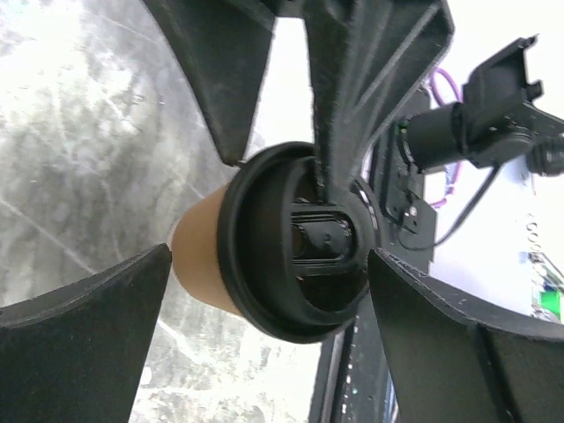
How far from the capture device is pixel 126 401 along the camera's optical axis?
0.111m

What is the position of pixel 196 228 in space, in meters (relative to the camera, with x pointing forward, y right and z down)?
(0.160, -0.039, 0.007)

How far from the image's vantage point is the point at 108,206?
188 millimetres

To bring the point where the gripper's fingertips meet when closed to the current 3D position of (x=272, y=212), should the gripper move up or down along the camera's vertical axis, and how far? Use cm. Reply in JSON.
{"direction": "up", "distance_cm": 1.8}

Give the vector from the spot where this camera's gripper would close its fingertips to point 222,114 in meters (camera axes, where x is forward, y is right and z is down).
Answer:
(0.009, -0.021, -0.063)

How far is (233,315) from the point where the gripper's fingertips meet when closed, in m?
0.098

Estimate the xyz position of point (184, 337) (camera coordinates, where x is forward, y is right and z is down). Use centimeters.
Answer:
(20.6, -5.8, 7.4)

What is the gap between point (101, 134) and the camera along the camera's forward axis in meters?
0.191

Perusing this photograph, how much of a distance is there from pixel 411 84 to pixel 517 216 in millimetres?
674

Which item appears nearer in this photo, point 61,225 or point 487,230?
point 61,225

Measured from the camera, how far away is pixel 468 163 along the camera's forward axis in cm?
52.1

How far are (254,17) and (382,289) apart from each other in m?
0.130

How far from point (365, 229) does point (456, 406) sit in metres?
0.088

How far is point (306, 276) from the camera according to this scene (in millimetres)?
143

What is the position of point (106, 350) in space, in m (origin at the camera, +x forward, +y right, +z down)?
(0.098, -0.050, 0.039)

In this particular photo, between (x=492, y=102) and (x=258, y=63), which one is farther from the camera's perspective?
(x=492, y=102)

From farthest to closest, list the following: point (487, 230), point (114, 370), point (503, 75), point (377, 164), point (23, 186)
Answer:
point (487, 230) > point (377, 164) > point (503, 75) > point (23, 186) > point (114, 370)

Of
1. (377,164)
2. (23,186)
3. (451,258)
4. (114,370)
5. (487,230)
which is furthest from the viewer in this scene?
(487,230)

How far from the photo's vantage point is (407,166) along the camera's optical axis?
0.381m

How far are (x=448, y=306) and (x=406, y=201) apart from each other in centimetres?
30.8

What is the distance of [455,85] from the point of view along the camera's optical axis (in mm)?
511

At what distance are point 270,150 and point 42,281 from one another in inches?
5.00

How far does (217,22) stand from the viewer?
0.142 metres

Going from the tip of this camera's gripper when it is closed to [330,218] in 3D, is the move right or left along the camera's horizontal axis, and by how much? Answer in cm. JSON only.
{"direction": "right", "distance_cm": 2.7}

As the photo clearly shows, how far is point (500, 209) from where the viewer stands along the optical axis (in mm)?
602

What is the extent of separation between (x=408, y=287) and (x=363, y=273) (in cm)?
5.2

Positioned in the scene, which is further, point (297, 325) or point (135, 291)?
point (297, 325)
